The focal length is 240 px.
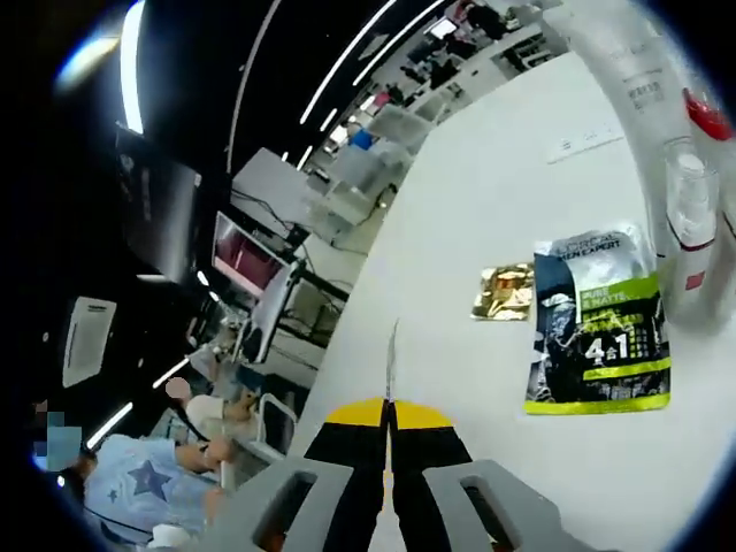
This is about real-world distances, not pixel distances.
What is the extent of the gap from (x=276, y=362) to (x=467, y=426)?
1721mm

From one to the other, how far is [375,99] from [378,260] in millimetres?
5766

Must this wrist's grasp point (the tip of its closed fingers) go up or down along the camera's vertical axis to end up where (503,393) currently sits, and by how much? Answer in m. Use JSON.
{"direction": "down", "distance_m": 0.032}

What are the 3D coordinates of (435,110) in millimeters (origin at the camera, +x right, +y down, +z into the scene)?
(457, -1570, 1703)

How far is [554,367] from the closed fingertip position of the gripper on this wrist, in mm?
117

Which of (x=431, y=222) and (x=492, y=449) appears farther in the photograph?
(x=431, y=222)

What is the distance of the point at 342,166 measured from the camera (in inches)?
94.28

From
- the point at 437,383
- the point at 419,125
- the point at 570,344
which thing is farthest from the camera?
the point at 419,125

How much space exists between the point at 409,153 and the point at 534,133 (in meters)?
1.698

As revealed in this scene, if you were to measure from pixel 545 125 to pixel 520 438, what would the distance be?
0.448 m

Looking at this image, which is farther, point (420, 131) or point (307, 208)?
point (307, 208)

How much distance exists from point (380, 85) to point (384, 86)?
0.121 metres

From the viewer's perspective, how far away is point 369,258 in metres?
0.576

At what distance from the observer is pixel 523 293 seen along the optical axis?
0.666 feet

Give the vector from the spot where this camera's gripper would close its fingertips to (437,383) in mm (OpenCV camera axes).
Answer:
(44, 43, 105)

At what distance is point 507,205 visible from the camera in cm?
27.9

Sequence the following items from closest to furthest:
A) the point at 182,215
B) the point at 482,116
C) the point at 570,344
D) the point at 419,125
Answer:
the point at 570,344
the point at 182,215
the point at 482,116
the point at 419,125

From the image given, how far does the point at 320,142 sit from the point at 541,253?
17.544ft

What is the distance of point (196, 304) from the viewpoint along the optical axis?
341.9 cm

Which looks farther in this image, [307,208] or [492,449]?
[307,208]

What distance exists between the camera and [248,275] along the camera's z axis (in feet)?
2.190

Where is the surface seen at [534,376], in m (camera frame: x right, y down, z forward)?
(0.116, 0.068, 0.153)

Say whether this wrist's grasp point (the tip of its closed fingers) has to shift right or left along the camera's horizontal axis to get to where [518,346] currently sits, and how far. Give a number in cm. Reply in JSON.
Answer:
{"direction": "right", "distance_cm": 10.4}

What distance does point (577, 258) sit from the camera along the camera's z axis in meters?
0.162

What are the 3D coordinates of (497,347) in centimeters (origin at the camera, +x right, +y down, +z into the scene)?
(10.3, 5.4, 20.0)

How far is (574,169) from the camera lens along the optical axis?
0.662 ft

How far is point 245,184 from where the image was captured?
358.3 centimetres
